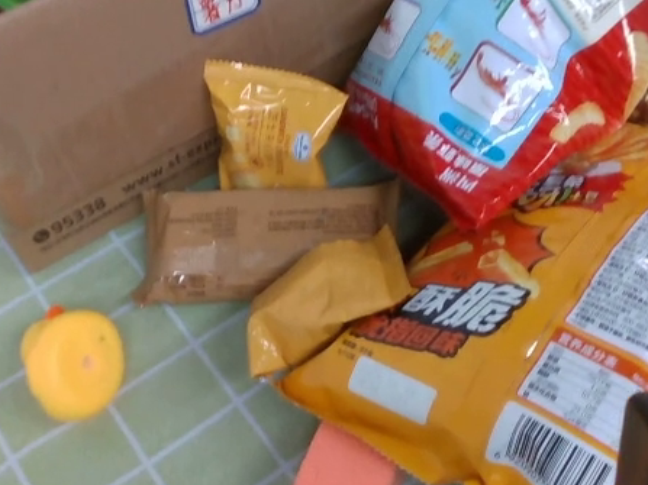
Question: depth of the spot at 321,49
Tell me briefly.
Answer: Maybe 47 cm.

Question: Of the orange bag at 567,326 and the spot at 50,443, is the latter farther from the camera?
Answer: yes

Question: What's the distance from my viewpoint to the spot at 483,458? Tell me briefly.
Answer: Approximately 32 cm.

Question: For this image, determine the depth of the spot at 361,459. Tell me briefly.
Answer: The depth is 35 cm.

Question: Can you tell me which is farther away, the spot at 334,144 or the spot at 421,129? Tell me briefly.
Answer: The spot at 334,144 sits farther back.

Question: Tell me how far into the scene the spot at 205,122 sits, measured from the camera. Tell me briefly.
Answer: That's 45 cm.

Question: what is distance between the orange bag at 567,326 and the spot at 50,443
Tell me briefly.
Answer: I get 24 cm.

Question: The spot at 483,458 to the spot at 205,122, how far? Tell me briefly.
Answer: It comes to 23 cm.

